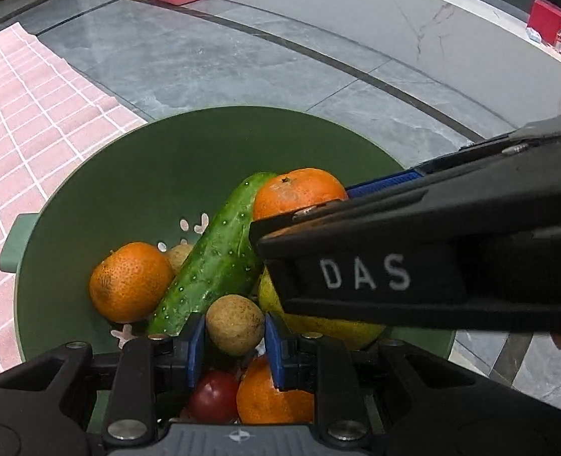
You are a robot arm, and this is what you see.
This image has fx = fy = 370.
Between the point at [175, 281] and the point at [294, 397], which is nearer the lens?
The point at [294, 397]

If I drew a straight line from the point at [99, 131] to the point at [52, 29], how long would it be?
191 cm

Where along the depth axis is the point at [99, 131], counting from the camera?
32 cm

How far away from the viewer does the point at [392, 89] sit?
114 cm

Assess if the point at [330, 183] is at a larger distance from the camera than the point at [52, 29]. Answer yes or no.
No

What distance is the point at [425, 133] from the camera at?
100 cm

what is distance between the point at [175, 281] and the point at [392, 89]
115 cm

